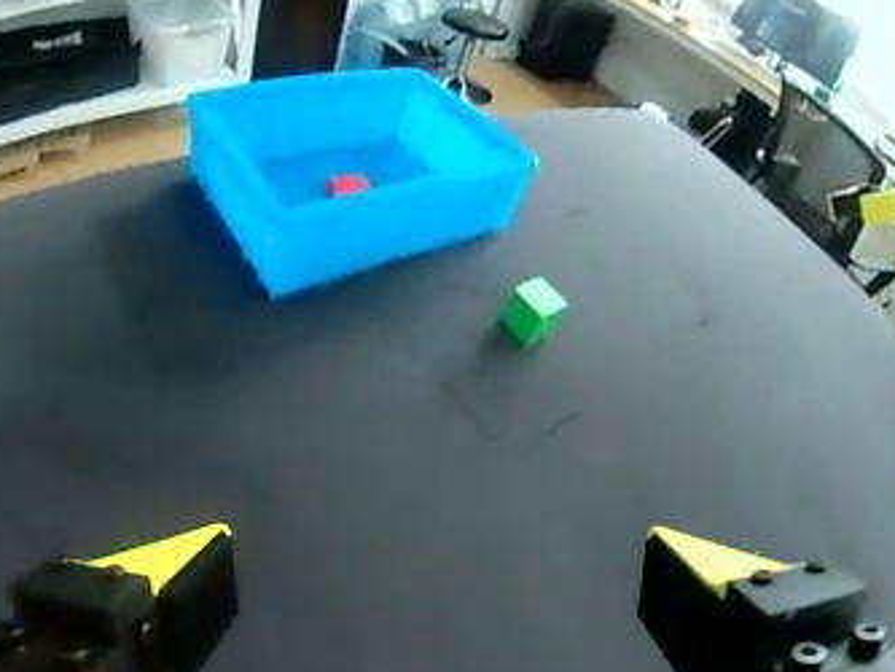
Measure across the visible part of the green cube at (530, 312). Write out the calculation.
Physical span ≈ 4.7 cm
Opposite edges: (507, 335), (555, 288)
Span in pixels = sqrt((555 - 507)^2 + (335 - 288)^2) = 67 px
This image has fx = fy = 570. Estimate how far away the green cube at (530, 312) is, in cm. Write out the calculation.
Distance = focal length * physical span / span in pixels = 570 * 4.7 / 67 = 40.0 cm
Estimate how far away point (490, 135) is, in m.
0.45
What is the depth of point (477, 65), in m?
2.73
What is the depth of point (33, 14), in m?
1.33
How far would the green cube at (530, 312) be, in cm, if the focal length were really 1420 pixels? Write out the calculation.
Distance = focal length * physical span / span in pixels = 1420 * 4.7 / 67 = 99.6 cm
